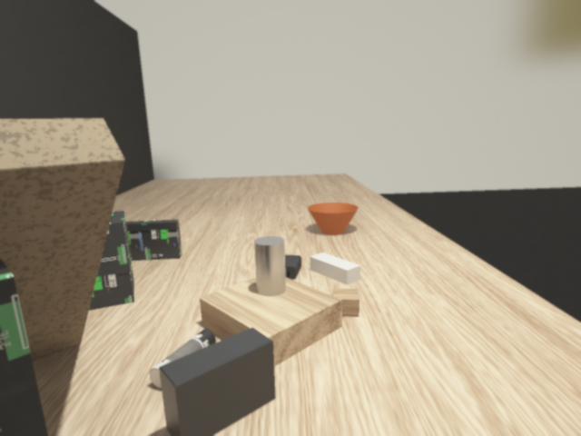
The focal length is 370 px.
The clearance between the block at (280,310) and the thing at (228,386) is 18 mm.
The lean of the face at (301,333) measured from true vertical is 0°.
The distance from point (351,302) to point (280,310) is 86 mm.
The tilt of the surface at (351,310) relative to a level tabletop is 90°.
